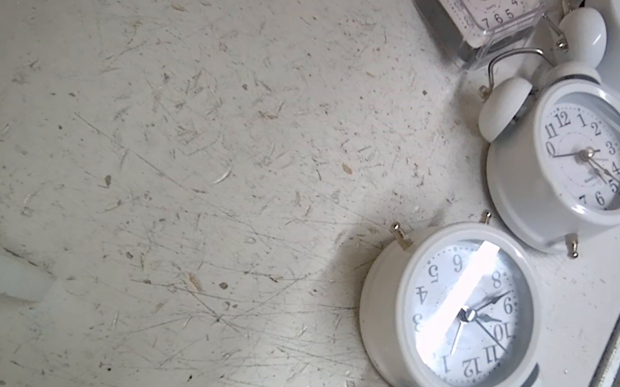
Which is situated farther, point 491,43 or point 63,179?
point 491,43

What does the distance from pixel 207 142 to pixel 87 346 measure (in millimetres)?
100

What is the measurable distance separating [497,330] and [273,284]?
0.366ft

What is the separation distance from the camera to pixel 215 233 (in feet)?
0.758

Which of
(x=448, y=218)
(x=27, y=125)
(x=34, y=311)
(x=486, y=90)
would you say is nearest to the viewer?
(x=34, y=311)

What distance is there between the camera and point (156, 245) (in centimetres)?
22.5

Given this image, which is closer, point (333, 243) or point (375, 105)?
point (333, 243)

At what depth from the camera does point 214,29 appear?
0.853ft

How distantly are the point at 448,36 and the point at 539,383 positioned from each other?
19.0 centimetres

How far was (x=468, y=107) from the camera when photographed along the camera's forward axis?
11.02 inches

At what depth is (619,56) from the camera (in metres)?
0.269

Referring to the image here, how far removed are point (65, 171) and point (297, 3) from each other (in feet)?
0.458

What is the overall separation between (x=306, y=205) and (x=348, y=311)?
0.055 meters

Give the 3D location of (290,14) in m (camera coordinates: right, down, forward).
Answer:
(-0.007, -0.087, 0.271)

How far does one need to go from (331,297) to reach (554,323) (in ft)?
0.455

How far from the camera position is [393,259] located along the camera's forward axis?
0.708ft

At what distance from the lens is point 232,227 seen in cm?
23.3

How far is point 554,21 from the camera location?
302 mm

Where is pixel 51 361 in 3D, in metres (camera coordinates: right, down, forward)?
(-0.103, 0.066, 0.205)

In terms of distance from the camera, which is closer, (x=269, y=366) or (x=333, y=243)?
(x=269, y=366)

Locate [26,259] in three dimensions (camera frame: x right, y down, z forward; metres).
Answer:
(-0.113, 0.028, 0.215)

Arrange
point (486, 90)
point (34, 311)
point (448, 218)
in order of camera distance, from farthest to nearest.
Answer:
point (486, 90), point (448, 218), point (34, 311)

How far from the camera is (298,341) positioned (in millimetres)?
223
